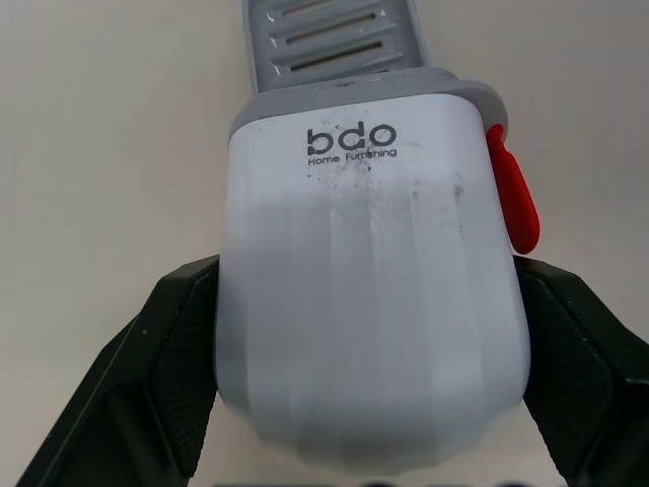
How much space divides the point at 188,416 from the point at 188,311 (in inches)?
0.72

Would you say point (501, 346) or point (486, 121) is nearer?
point (501, 346)

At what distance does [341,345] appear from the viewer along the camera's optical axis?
6.8 cm

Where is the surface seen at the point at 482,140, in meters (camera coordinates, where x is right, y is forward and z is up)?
(0.034, 0.086, 0.022)

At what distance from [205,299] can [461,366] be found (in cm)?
4.9

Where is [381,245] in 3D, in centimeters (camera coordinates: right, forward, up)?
(1.0, 7.3, 0.0)

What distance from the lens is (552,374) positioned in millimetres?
70

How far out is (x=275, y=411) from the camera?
69mm

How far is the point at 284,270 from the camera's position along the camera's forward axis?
7.5 centimetres

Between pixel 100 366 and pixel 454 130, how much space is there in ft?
0.254

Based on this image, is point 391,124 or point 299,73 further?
point 299,73

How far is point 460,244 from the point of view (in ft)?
0.238

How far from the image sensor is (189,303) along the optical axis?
7.2cm

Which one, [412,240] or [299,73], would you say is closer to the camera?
[412,240]

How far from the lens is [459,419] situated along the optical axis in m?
0.065

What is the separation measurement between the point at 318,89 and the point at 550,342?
0.231 feet

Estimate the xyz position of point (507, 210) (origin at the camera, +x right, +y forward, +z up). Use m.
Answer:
(0.043, 0.093, 0.008)

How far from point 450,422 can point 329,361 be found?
22mm

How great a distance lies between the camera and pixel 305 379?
0.068 meters

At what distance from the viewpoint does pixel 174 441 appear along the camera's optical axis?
0.211 ft

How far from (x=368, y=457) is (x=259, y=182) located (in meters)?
0.057
